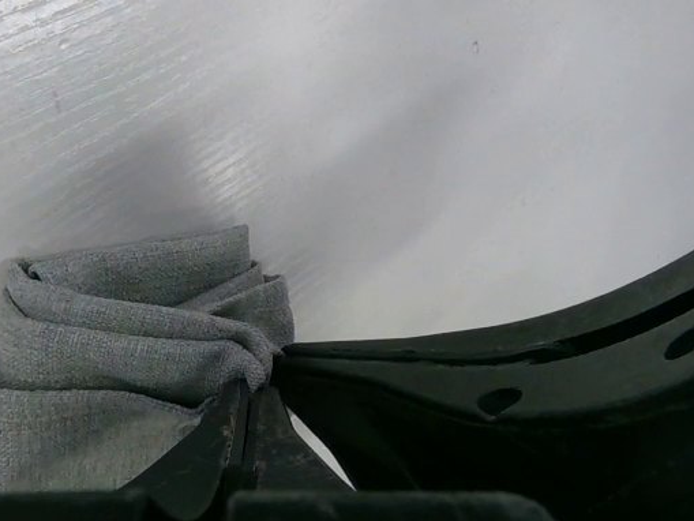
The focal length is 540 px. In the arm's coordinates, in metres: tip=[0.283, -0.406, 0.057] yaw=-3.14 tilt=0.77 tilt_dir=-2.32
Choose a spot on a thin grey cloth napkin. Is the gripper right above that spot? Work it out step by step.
Thin grey cloth napkin: pixel (113, 348)
Going straight down, the gripper lands at: (186, 346)
Error right in the image ≈ -0.033 m
Error up in the image ≈ 0.015 m
Image right, in the arm's axes = (cos(yaw), sin(yaw)) = (cos(-3.14), sin(-3.14)) = (-1.000, -0.002)
Image up, in the arm's axes = (-sin(yaw), cos(yaw)) = (0.002, -1.000)
Move = error right * image right + error up * image up = -0.033 * (-1.000, -0.002) + 0.015 * (0.002, -1.000) = (0.033, -0.015) m
Target = tip + move = (0.283, -0.406) + (0.033, -0.015) = (0.316, -0.421) m
Length of the move = sqrt(0.033^2 + (-0.015)^2) = 0.036 m
Lined up (within 0.02 m)? 0.036 >= 0.02, so no
